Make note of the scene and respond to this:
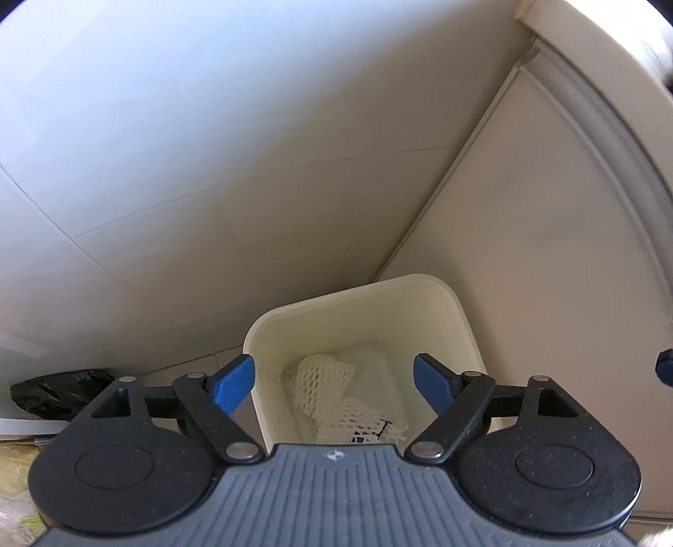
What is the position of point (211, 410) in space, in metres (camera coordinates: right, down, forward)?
(-0.034, 0.034, 0.073)

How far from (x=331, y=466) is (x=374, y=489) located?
0.034ft

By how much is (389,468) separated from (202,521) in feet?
0.120

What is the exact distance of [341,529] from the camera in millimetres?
37

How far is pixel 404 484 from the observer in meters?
0.047

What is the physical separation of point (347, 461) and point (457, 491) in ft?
0.075

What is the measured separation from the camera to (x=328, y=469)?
5.2cm

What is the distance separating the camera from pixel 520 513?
3.5cm

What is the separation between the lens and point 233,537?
3.4cm

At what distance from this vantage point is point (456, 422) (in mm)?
68

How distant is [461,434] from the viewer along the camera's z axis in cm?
6.1

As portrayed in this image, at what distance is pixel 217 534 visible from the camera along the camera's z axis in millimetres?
34

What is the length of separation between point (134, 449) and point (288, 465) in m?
0.034

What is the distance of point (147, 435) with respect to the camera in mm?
55

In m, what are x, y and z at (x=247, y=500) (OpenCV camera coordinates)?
(-0.016, 0.038, 0.042)

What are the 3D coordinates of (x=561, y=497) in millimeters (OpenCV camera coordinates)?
(41, 39, 35)
